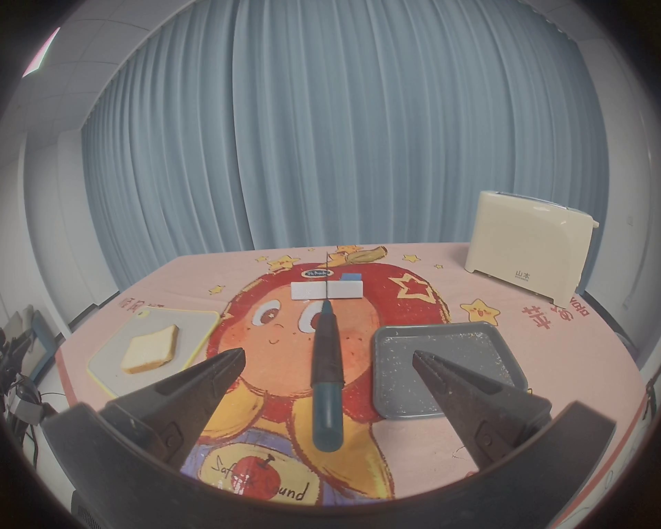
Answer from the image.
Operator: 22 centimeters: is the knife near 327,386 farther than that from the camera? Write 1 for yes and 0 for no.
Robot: 0
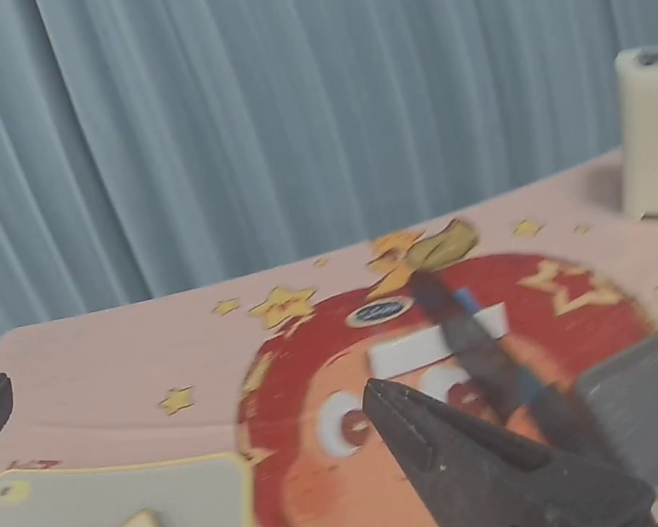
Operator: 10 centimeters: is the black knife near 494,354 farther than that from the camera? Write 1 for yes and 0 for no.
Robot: 1
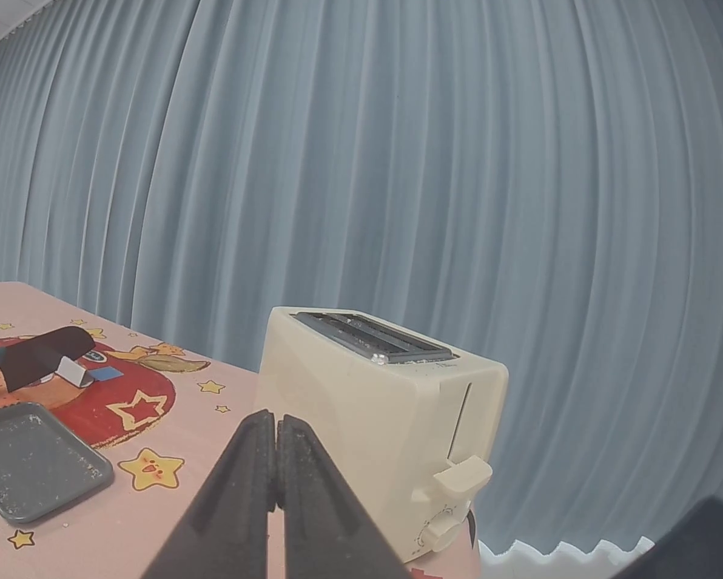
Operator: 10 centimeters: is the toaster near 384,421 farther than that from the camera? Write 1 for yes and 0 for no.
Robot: 1
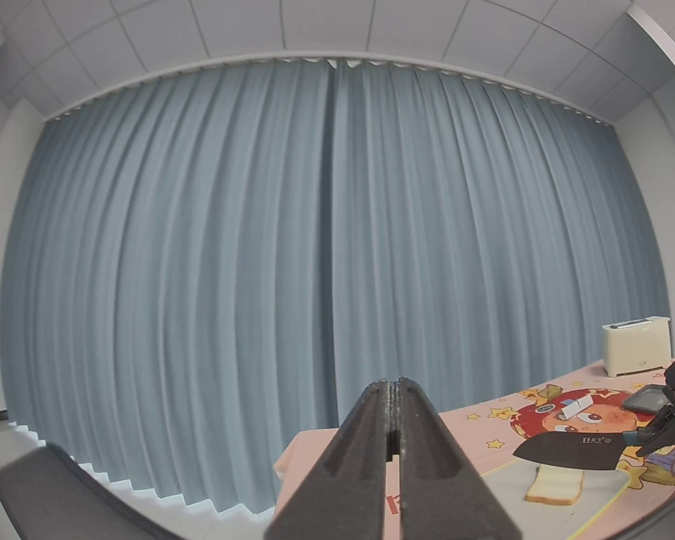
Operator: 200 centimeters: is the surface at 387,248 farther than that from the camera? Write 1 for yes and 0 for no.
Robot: 0
